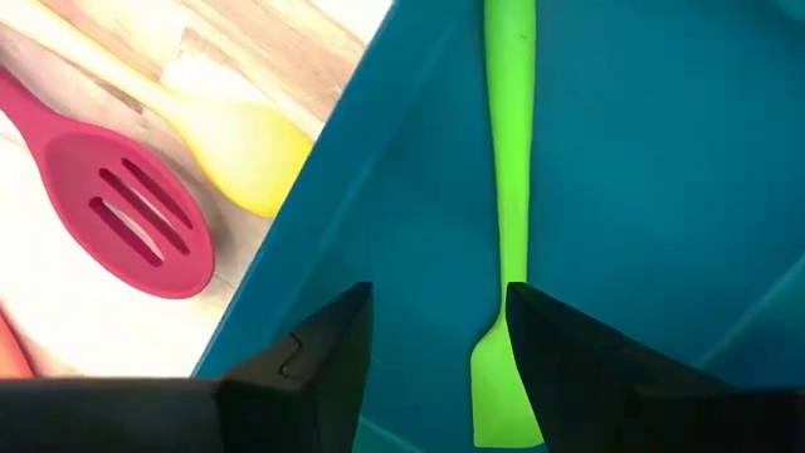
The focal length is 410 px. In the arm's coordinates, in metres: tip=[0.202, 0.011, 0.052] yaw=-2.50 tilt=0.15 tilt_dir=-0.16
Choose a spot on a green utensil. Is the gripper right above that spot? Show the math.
Green utensil: pixel (505, 420)
Going straight down, the gripper lands at: (444, 236)
Offset right in the image ~ 0.029 m
Offset up in the image ~ -0.083 m
Image right, in the arm's axes = (cos(yaw), sin(yaw)) = (cos(-2.50), sin(-2.50)) = (-0.801, -0.598)
Image up, in the arm's axes = (-sin(yaw), cos(yaw)) = (0.598, -0.801)
Move = offset right * image right + offset up * image up = 0.029 * (-0.801, -0.598) + (-0.083) * (0.598, -0.801) = (-0.073, 0.049) m
Target = tip + move = (0.202, 0.011) + (-0.073, 0.049) = (0.129, 0.060) m
Distance to move = sqrt((-0.073)**2 + 0.049**2) = 0.088 m
Lined up (within 0.02 m)? 0.088 >= 0.02, so no
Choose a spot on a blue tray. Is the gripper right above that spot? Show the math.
Blue tray: pixel (669, 194)
Going straight down, the gripper lands at: (444, 236)
Offset right in the image ~ 0.086 m
Offset up in the image ~ 0.020 m
Image right, in the arm's axes = (cos(yaw), sin(yaw)) = (cos(-2.50), sin(-2.50)) = (-0.801, -0.598)
Image up, in the arm's axes = (-sin(yaw), cos(yaw)) = (0.598, -0.801)
Move = offset right * image right + offset up * image up = 0.086 * (-0.801, -0.598) + 0.020 * (0.598, -0.801) = (-0.057, -0.067) m
Target = tip + move = (0.202, 0.011) + (-0.057, -0.067) = (0.145, -0.056) m
Distance to move = sqrt((-0.057)**2 + (-0.067)**2) = 0.088 m
Lined up (within 0.02 m)? 0.088 >= 0.02, so no
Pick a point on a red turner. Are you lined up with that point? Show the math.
Red turner: pixel (102, 171)
Going straight down, the gripper lands at: (444, 236)
Offset right in the image ~ -0.143 m
Offset up in the image ~ 0.026 m
Image right, in the arm's axes = (cos(yaw), sin(yaw)) = (cos(-2.50), sin(-2.50)) = (-0.801, -0.598)
Image up, in the arm's axes = (-sin(yaw), cos(yaw)) = (0.598, -0.801)
Move = offset right * image right + offset up * image up = -0.143 * (-0.801, -0.598) + 0.026 * (0.598, -0.801) = (0.130, 0.065) m
Target = tip + move = (0.202, 0.011) + (0.130, 0.065) = (0.332, 0.076) m
Distance to move = sqrt(0.130**2 + 0.065**2) = 0.145 m
Lined up (within 0.02 m)? 0.145 >= 0.02, so no
